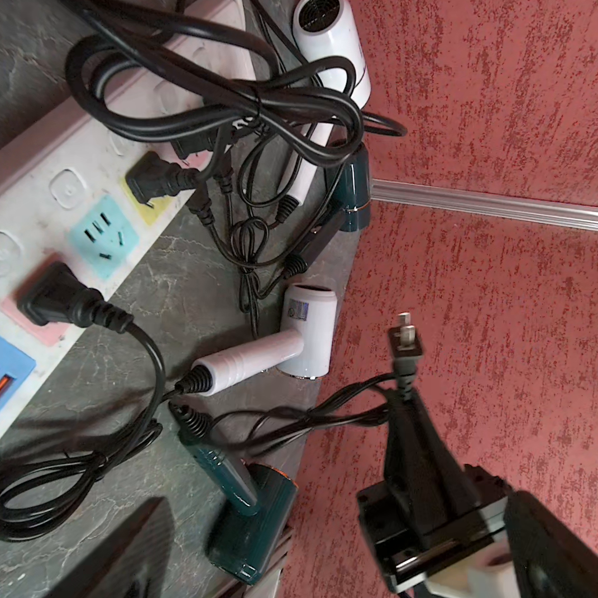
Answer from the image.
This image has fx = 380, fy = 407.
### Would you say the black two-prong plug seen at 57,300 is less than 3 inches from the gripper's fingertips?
no

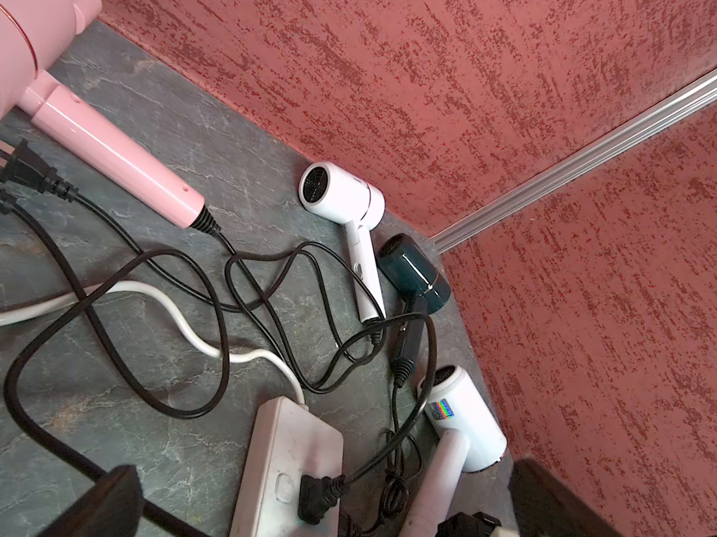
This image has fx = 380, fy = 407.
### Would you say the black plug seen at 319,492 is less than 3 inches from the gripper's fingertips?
no

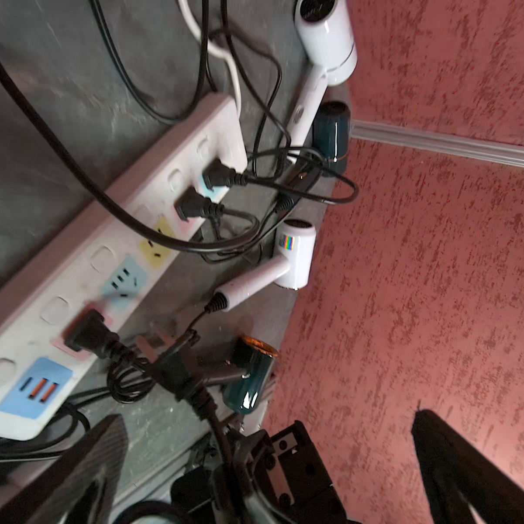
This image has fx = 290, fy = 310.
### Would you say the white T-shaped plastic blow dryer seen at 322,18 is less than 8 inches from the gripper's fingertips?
no

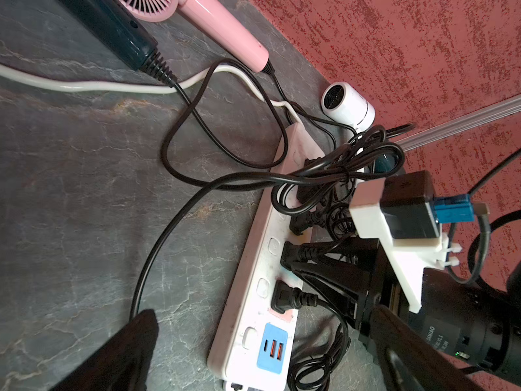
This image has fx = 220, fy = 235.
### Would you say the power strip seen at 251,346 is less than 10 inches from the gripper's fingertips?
yes

